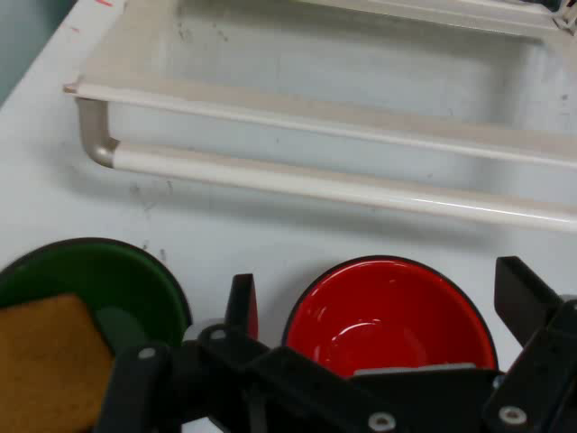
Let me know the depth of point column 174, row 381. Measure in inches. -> 5.0
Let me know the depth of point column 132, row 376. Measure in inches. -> 4.5
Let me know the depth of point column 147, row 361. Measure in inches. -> 4.7
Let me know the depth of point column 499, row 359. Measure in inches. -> 16.9
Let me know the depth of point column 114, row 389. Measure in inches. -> 4.3
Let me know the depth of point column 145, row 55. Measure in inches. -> 14.8
